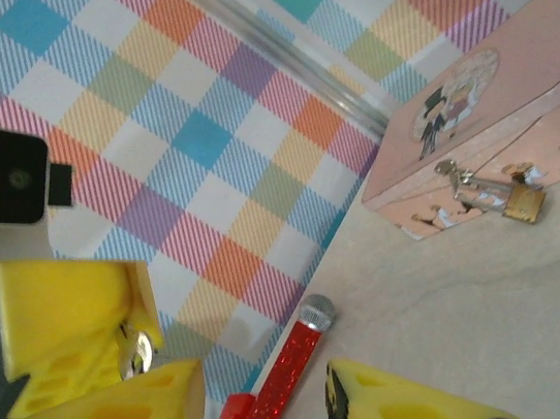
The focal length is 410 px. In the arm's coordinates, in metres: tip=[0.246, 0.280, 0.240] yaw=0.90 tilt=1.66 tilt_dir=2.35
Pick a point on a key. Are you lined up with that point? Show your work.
Key: at (135, 354)
Where the gripper would land if it went straight down: below the image
Offset right in the image ~ -0.037 m
Offset up in the image ~ 0.034 m
Image right, in the arm's axes = (cos(yaw), sin(yaw)) = (cos(0.90), sin(0.90)) = (0.622, 0.783)
Image up, in the arm's axes = (-sin(yaw), cos(yaw)) = (-0.783, 0.622)
Move = offset right * image right + offset up * image up = -0.037 * (0.622, 0.783) + 0.034 * (-0.783, 0.622) = (-0.050, -0.008) m
New position = tip + move = (0.246, 0.280) + (-0.050, -0.008) = (0.196, 0.272) m
Distance to move = sqrt((-0.050)**2 + (-0.008)**2) = 0.051 m
Lined up (within 0.02 m)? 0.051 >= 0.02, so no
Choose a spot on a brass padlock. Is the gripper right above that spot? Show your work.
Brass padlock: at (523, 205)
Where the gripper would land if it went straight down: below the image
Offset right in the image ~ 0.112 m
Offset up in the image ~ 0.266 m
Image right, in the arm's axes = (cos(yaw), sin(yaw)) = (cos(0.90), sin(0.90)) = (0.622, 0.783)
Image up, in the arm's axes = (-sin(yaw), cos(yaw)) = (-0.783, 0.622)
Move = offset right * image right + offset up * image up = 0.112 * (0.622, 0.783) + 0.266 * (-0.783, 0.622) = (-0.139, 0.253) m
New position = tip + move = (0.246, 0.280) + (-0.139, 0.253) = (0.107, 0.533) m
Distance to move = sqrt((-0.139)**2 + 0.253**2) = 0.289 m
Lined up (within 0.02 m)? 0.289 >= 0.02, so no
